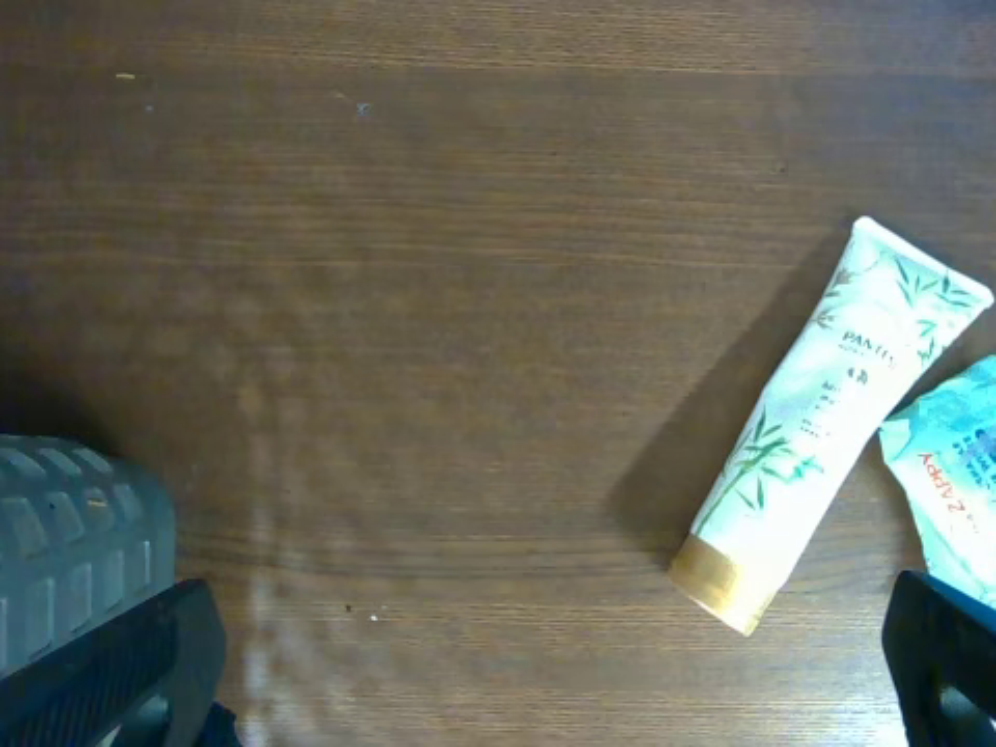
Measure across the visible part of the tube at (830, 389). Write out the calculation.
Actual size: about 21.0 cm
Edge pixels: (684, 590), (929, 255)
Size in the image = sqrt((929 - 684)^2 + (590 - 255)^2) = 415 px
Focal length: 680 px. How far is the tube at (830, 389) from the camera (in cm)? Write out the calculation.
Distance = focal length * actual size / size in the image = 680 * 21.0 / 415 = 34.4 cm
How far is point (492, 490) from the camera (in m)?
0.352
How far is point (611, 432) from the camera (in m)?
0.354
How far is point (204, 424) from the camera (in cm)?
35.2
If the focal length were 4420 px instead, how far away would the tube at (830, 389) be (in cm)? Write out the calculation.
Distance = focal length * actual size / size in the image = 4420 * 21.0 / 415 = 223.7 cm
